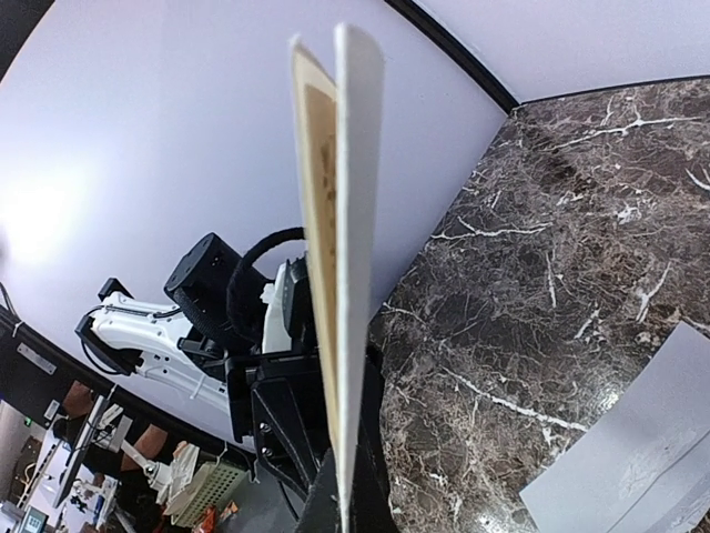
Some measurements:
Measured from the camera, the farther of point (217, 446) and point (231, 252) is point (217, 446).
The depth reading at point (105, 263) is 63.1 cm.
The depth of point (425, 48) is 70.4 cm.
